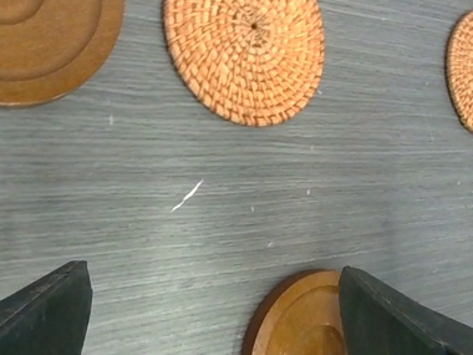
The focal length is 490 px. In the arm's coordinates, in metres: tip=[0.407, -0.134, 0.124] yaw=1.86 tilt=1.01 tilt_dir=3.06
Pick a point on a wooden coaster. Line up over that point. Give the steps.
Wooden coaster: at (0, 10)
Spot straight below the gripper: (106, 257)
Error right in the picture ~ -0.053 m
Error up in the picture ~ 0.107 m
Picture right, in the arm's axes = (cos(yaw), sin(yaw)) = (cos(1.86), sin(1.86)) = (-0.285, 0.958)
Picture up, in the arm's axes = (-sin(yaw), cos(yaw)) = (-0.958, -0.285)
Move = error right * picture right + error up * picture up = -0.053 * (-0.285, 0.958) + 0.107 * (-0.958, -0.285) = (-0.087, -0.081) m
Goal = tip + move = (0.407, -0.134) + (-0.087, -0.081) = (0.320, -0.215) m
Distance to move = sqrt((-0.087)**2 + (-0.081)**2) = 0.119 m
Lined up already (within 0.02 m)? 0.119 >= 0.02, so no
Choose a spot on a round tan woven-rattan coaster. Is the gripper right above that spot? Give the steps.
Round tan woven-rattan coaster: at (243, 20)
Spot straight below the gripper: (106, 257)
Error right in the picture ~ 0.070 m
Error up in the picture ~ 0.131 m
Picture right, in the arm's axes = (cos(yaw), sin(yaw)) = (cos(1.86), sin(1.86)) = (-0.285, 0.958)
Picture up, in the arm's axes = (-sin(yaw), cos(yaw)) = (-0.958, -0.285)
Move = error right * picture right + error up * picture up = 0.070 * (-0.285, 0.958) + 0.131 * (-0.958, -0.285) = (-0.145, 0.030) m
Goal = tip + move = (0.407, -0.134) + (-0.145, 0.030) = (0.262, -0.104) m
Distance to move = sqrt((-0.145)**2 + 0.030**2) = 0.148 m
Lined up (within 0.02 m)? 0.148 >= 0.02, so no
